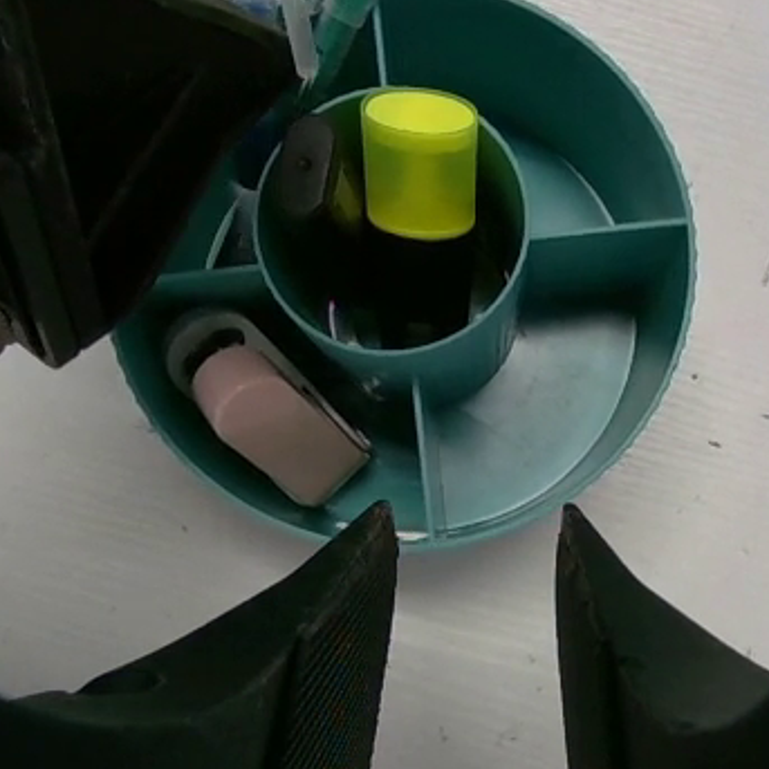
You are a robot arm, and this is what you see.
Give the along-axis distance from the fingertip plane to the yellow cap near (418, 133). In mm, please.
Estimated 86 mm.
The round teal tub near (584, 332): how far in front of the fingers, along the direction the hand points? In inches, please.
About 4.9 in, forward only.
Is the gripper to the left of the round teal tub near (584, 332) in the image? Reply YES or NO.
YES
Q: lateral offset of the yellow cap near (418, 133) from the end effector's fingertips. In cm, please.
1.4 cm to the left to line up with the yellow cap near (418, 133).
